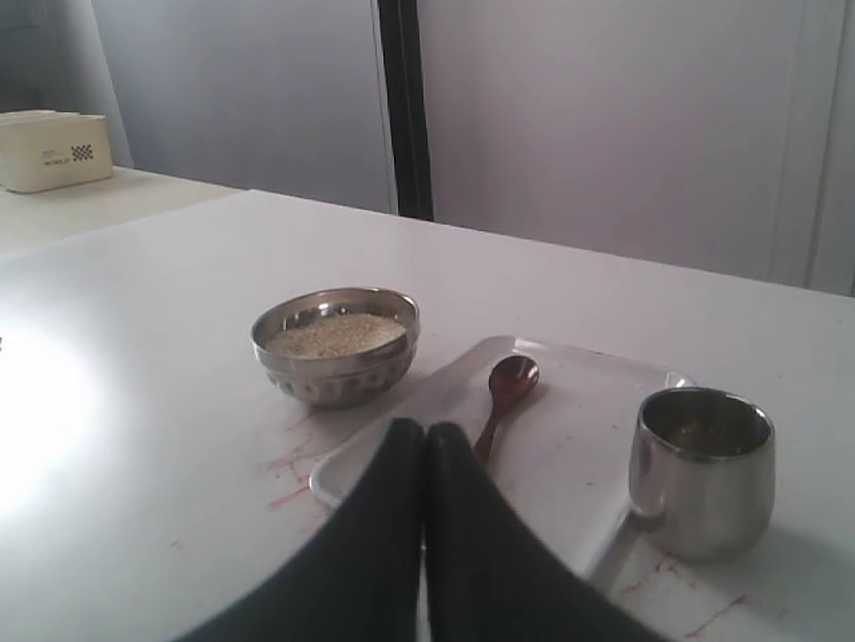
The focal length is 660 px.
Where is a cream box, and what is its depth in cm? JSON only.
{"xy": [54, 151], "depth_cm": 158.9}
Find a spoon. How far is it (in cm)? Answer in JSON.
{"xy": [509, 380], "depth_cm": 54.5}
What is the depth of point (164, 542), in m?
0.426
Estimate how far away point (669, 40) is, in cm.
105.7
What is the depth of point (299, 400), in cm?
56.8
